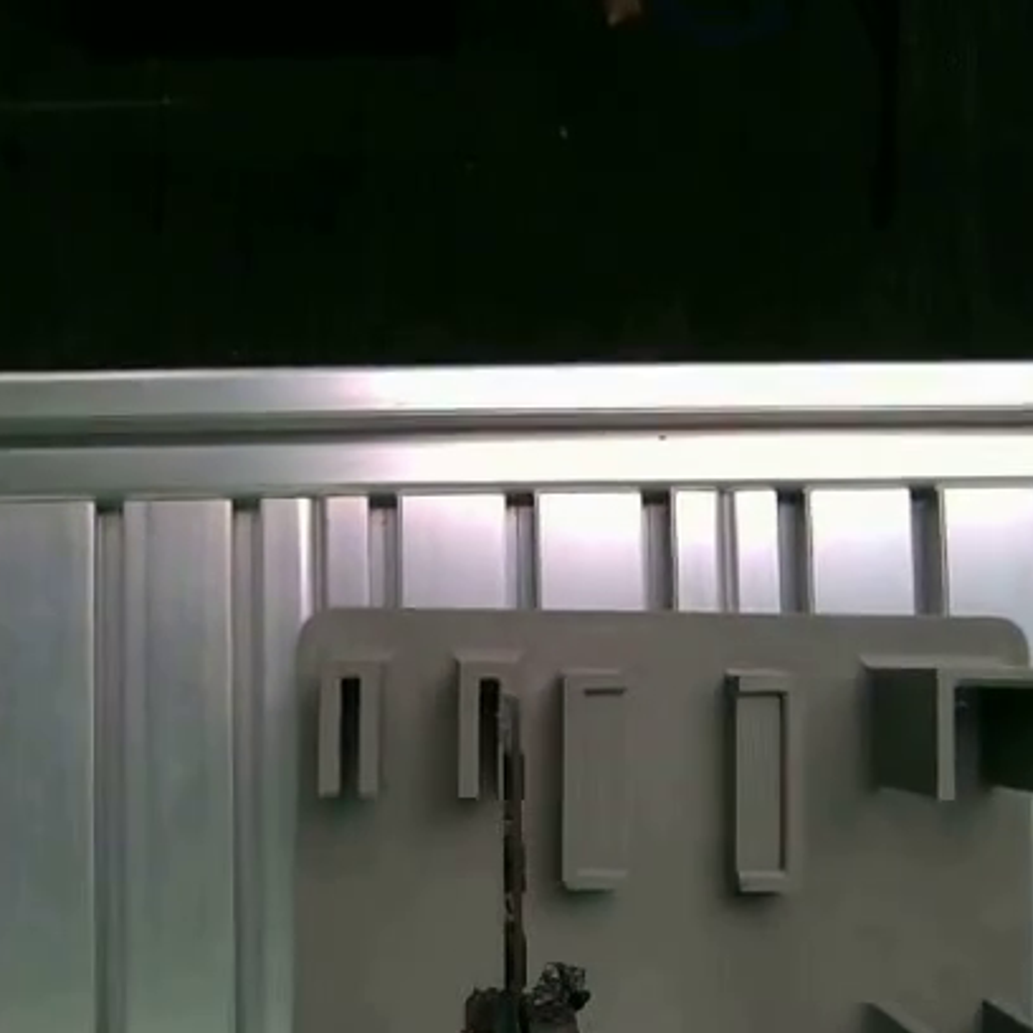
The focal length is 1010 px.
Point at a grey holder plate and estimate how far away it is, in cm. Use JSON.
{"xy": [778, 831], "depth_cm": 27.0}
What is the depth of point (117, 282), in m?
1.082
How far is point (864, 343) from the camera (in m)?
1.095
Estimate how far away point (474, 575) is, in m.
0.289
